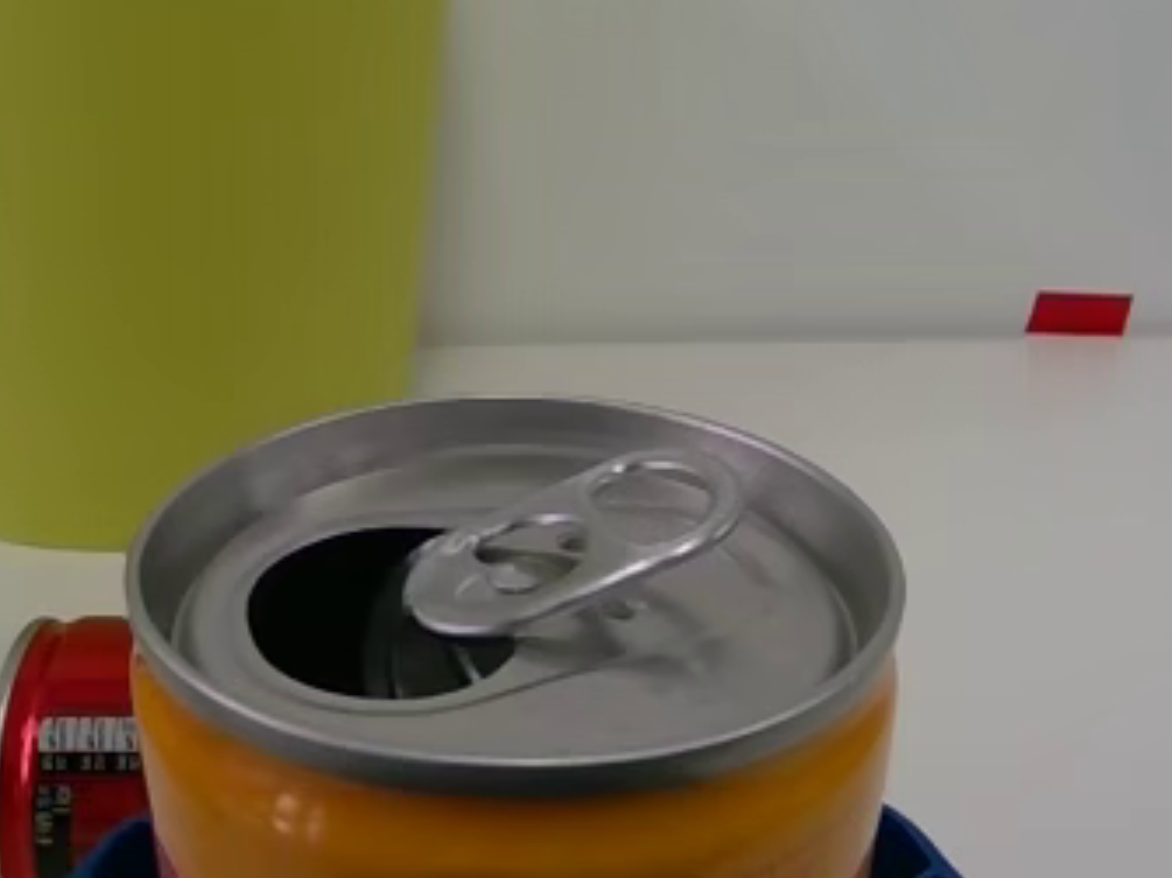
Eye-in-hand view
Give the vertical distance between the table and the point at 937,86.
0.106 metres
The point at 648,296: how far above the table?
0.017 metres
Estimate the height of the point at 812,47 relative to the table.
0.120 metres
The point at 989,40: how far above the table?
0.124 metres
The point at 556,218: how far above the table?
0.051 metres
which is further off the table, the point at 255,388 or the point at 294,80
the point at 294,80
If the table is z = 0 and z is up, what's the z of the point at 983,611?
0.000 metres
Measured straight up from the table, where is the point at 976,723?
0.000 metres
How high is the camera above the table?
0.182 metres
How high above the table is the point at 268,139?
0.115 metres
